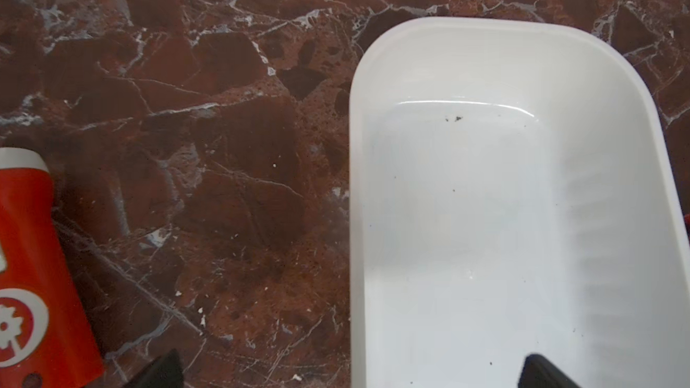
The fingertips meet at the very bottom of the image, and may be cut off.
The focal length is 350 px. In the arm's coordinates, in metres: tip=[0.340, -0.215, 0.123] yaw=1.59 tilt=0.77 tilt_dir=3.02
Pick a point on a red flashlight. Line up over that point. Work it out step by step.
Red flashlight: at (8, 277)
Where the gripper would land: (322, 327)
Error right in the picture ≈ -0.148 m
Error up in the picture ≈ 0.026 m
Picture right, in the arm's axes = (cos(yaw), sin(yaw)) = (cos(1.59), sin(1.59)) = (-0.019, 1.000)
Picture up, in the arm's axes = (-sin(yaw), cos(yaw)) = (-1.000, -0.019)
Move = error right × picture right + error up × picture up = -0.148 × (-0.019, 1.000) + 0.026 × (-1.000, -0.019) = (-0.023, -0.148) m
Goal = tip + move = (0.340, -0.215) + (-0.023, -0.148) = (0.317, -0.363) m
Distance to move = √((-0.023)² + (-0.148)²) = 0.150 m
Lined up to begin with (within 0.02 m)? 0.150 ≥ 0.02, so no
